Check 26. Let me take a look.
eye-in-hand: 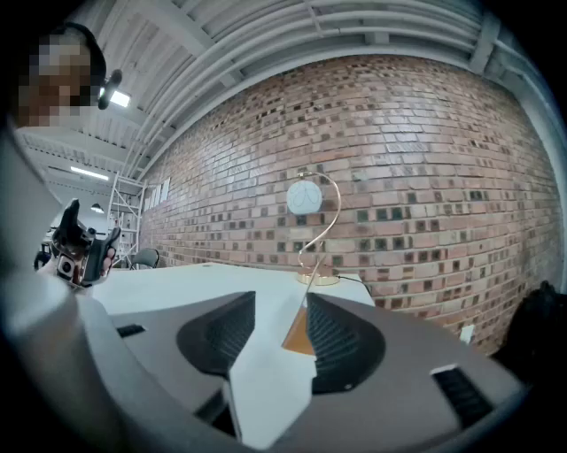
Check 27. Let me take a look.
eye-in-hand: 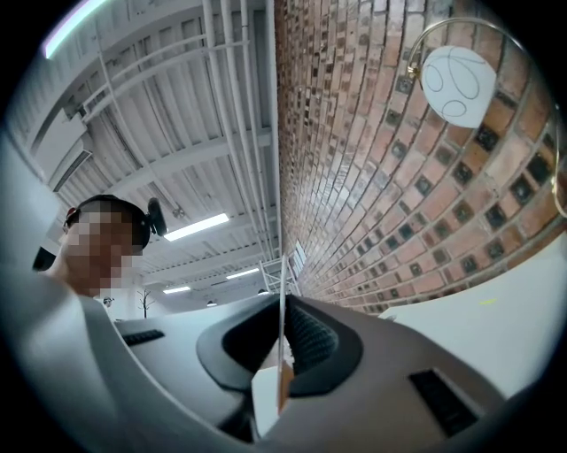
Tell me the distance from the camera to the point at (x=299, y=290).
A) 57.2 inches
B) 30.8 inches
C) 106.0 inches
C) 106.0 inches
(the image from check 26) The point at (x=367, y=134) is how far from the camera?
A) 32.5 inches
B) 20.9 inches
B) 20.9 inches
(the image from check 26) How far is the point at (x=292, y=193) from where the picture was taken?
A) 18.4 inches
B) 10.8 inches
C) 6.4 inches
A) 18.4 inches
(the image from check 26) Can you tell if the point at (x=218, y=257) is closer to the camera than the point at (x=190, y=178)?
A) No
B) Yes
B) Yes
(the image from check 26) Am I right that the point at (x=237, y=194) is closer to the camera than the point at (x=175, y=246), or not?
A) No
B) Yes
B) Yes
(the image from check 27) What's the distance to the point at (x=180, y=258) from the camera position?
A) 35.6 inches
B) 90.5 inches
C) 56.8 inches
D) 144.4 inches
D) 144.4 inches
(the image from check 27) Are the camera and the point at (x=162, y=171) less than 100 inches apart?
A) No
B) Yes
B) Yes
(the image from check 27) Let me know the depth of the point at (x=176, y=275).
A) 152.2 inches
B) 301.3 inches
A) 152.2 inches
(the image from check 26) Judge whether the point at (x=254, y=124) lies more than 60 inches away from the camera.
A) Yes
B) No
B) No
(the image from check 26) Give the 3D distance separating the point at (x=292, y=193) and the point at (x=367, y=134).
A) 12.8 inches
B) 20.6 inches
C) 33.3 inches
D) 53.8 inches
B) 20.6 inches
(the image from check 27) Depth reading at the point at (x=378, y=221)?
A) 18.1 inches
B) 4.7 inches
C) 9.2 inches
A) 18.1 inches
